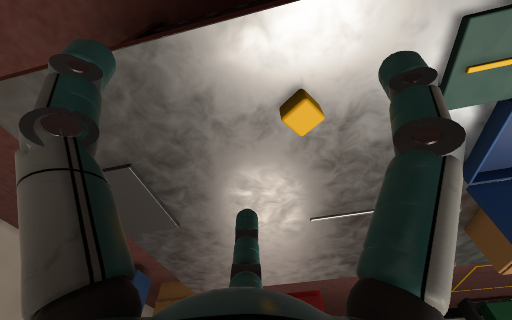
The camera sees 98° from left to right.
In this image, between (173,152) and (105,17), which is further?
(105,17)

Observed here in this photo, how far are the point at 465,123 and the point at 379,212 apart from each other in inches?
22.79

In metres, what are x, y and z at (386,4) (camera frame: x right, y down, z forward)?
(0.191, -0.227, 0.328)

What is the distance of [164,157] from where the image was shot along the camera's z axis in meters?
0.514

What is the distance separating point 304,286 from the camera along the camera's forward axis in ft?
10.417

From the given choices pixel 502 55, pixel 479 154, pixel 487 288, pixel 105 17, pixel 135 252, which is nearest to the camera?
pixel 502 55

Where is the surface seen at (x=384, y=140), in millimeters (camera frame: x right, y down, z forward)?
(282, -43, 493)

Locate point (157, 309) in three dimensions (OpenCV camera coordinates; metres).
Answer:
(-1.211, 1.838, 2.762)

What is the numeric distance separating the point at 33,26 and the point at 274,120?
131.4 centimetres

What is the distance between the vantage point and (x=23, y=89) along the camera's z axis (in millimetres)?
403

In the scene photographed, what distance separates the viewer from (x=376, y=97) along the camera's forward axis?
42.5cm

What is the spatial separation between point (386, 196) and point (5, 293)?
3110 millimetres

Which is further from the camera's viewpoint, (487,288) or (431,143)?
(487,288)

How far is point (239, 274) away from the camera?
12.6 cm

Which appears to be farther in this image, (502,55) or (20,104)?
(20,104)

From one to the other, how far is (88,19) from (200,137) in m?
1.019

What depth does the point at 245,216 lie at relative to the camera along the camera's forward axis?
0.178 metres

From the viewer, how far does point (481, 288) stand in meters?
3.348

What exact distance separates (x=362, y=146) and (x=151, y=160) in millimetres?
481

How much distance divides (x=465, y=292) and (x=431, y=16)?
484.2 centimetres

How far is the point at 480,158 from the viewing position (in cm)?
49.5

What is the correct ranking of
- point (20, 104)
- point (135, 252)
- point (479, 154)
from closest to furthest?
point (20, 104) → point (479, 154) → point (135, 252)

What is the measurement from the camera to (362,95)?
0.422m
